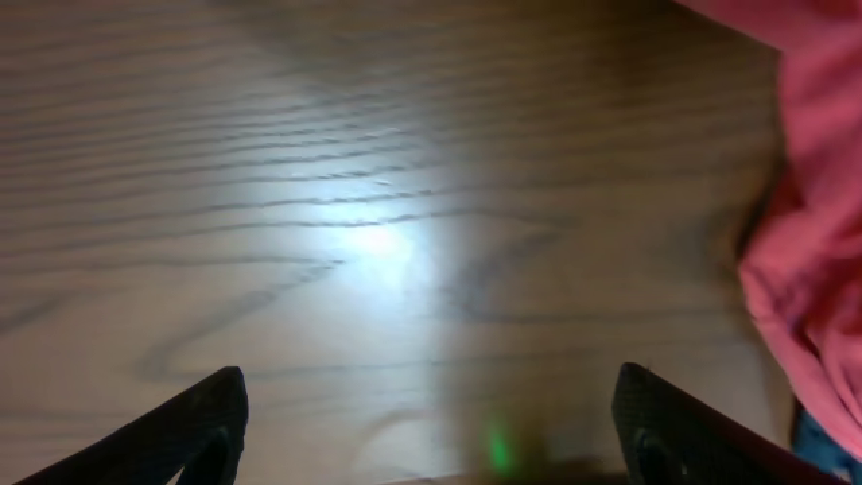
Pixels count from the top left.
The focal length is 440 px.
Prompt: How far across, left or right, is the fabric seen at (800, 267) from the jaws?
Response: 15 cm to the right to line up with the fabric seen at (800, 267).

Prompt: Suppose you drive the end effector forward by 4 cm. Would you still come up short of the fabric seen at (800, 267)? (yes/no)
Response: yes

